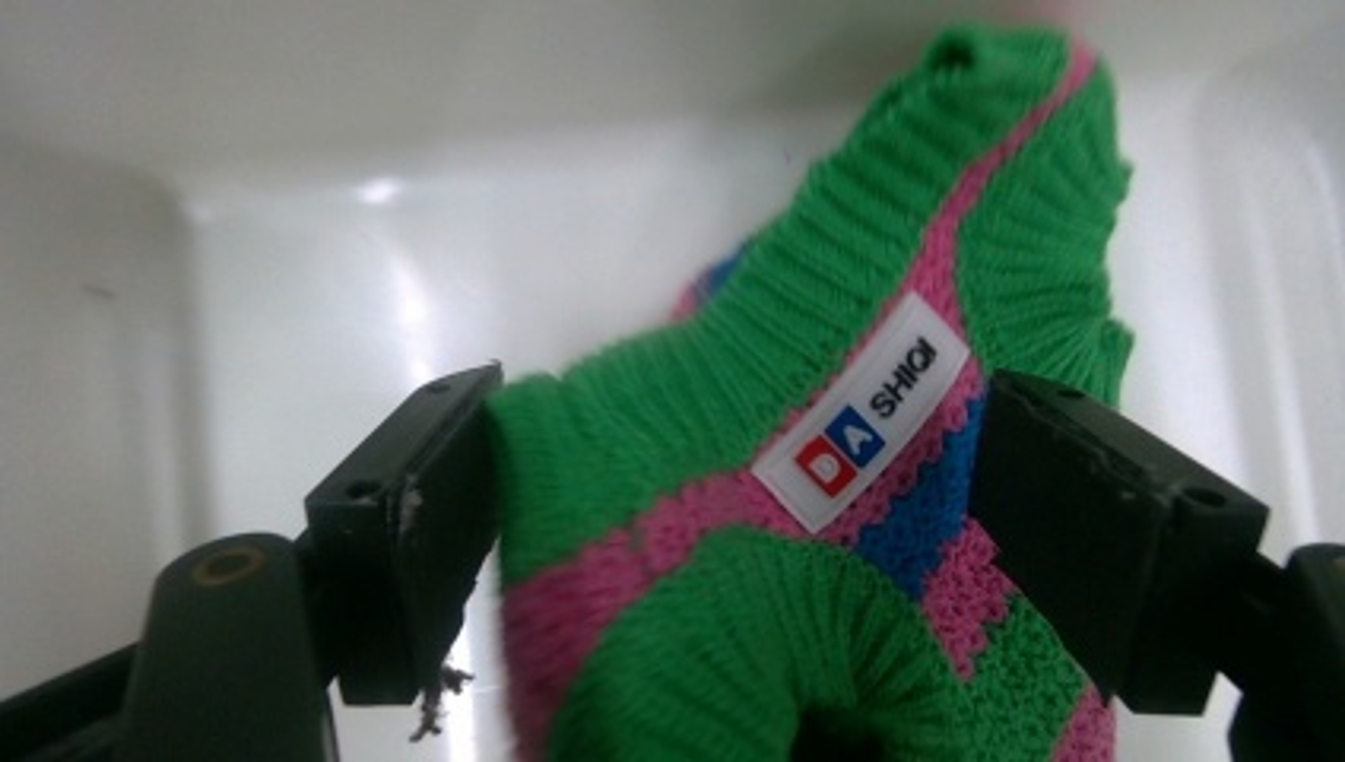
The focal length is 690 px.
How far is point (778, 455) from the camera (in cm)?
9.0
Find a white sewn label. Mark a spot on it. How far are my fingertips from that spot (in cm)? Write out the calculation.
Where the fingertips would meet: at (725, 420), depth ≈ 11.2 cm
White sewn label: at (823, 461), depth ≈ 9.1 cm
Ahead = object depth − fingertip depth = 9.1 − 11.2 = -2.1 cm
Right of the fingertips ≈ 1.1 cm
Down from the fingertips ≈ 0.4 cm
Distance = √(ahead² + right² + down²) = √((-2.1)² + 1.1² + 0.4²) = 2.4 cm
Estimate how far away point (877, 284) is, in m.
0.092
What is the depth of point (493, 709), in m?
0.139
